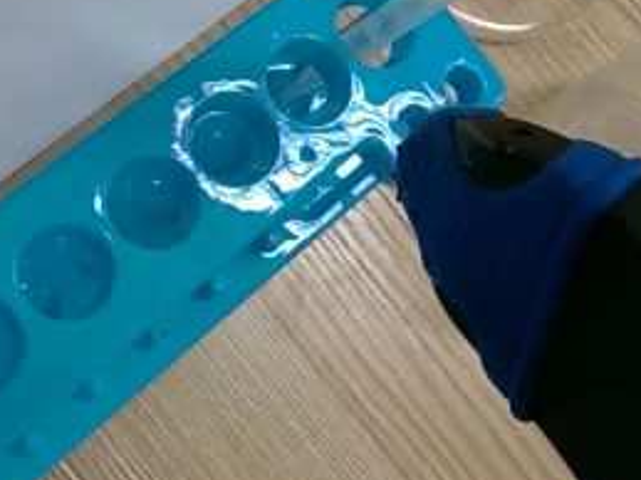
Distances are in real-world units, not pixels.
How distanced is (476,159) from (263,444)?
176mm

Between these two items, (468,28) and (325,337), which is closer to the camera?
(325,337)

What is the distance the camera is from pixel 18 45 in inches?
10.25

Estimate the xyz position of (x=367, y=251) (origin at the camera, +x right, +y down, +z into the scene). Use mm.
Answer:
(13, 3, 293)

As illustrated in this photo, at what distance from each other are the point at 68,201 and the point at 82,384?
3.6 cm

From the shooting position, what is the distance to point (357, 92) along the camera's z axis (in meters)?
0.217

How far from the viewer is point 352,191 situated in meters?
0.221

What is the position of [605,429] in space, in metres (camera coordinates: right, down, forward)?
(0.026, 0.017, 0.099)

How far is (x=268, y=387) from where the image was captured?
275 mm

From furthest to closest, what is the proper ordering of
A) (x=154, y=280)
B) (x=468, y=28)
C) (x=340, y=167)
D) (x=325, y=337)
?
(x=468, y=28), (x=325, y=337), (x=340, y=167), (x=154, y=280)

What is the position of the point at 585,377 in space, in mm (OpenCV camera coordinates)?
(25, 13, 102)

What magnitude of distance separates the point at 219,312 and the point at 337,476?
0.294 ft

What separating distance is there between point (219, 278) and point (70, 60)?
0.316 feet

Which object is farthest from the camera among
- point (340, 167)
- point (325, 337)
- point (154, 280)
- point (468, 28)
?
point (468, 28)

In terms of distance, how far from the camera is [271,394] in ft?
0.903

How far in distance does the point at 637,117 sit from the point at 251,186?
130 mm

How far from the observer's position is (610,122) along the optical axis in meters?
0.292

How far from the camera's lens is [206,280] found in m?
0.202

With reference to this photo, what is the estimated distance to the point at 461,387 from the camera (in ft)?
0.976

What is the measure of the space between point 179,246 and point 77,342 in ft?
0.092

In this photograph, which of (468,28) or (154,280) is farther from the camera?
(468,28)

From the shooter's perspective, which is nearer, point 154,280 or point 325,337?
point 154,280

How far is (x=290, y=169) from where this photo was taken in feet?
0.688
